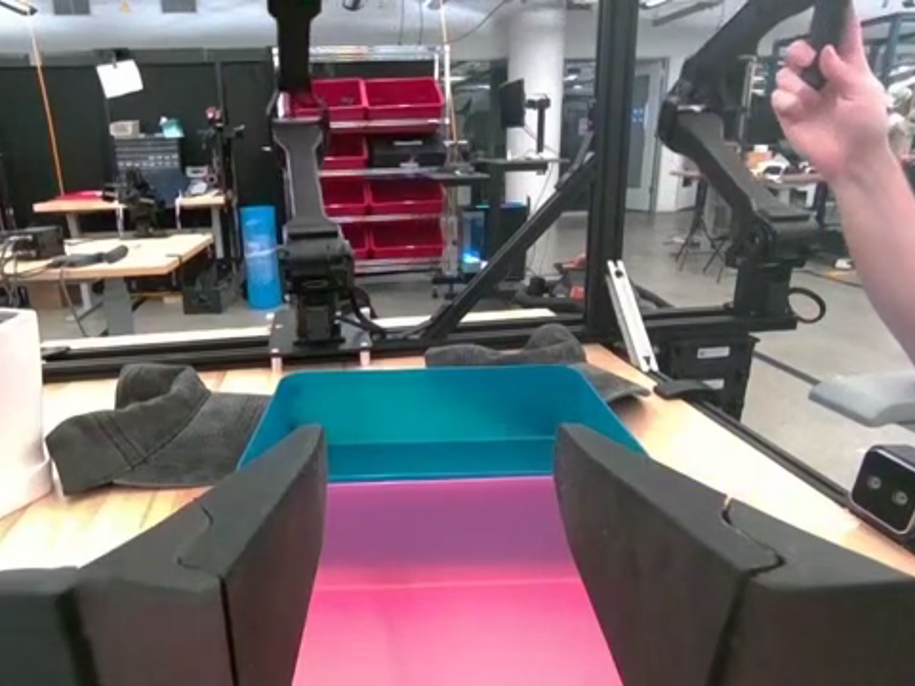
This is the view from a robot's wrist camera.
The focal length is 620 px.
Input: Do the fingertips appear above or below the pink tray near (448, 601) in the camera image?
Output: above
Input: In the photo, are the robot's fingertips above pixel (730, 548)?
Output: yes
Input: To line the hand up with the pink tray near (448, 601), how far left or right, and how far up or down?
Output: 24 millimetres right / 203 millimetres down
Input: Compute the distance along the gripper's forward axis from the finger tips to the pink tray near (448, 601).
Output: 189 millimetres
